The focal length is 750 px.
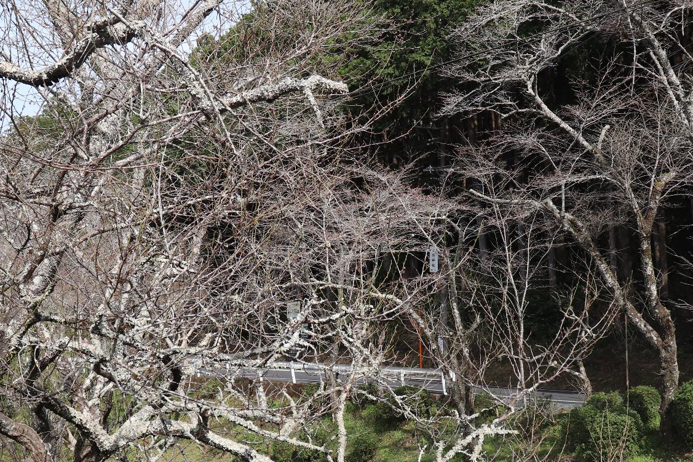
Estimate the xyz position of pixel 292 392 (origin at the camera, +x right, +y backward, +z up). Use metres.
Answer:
(-1.38, -18.97, -4.13)

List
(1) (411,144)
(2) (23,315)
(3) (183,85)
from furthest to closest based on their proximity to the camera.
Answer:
(1) (411,144) > (2) (23,315) > (3) (183,85)

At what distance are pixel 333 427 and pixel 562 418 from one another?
612 cm

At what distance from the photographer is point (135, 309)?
5.24 m

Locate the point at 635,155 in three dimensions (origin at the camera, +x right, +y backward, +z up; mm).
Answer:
(5598, -14655, 1434)

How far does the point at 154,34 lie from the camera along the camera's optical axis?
10.0ft

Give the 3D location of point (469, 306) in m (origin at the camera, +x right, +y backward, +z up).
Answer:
(2.48, -15.07, -1.53)

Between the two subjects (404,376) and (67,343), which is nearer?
(67,343)

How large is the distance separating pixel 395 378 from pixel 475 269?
357cm

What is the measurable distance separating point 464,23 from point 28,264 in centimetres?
1347

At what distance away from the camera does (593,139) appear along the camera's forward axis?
1710cm

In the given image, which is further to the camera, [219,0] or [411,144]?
[411,144]

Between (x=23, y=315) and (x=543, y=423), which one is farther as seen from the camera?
(x=543, y=423)

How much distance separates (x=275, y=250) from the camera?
7.23 metres

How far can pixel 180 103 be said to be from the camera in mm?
4936

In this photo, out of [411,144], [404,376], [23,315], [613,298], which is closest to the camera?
[23,315]

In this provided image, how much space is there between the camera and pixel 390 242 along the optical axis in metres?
12.8

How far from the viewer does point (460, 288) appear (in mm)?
19283

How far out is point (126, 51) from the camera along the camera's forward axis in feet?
14.1

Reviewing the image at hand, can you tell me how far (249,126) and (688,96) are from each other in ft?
35.7

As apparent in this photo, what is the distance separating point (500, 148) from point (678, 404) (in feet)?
24.8

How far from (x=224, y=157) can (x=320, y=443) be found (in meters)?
15.5

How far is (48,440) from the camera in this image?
8.10 metres
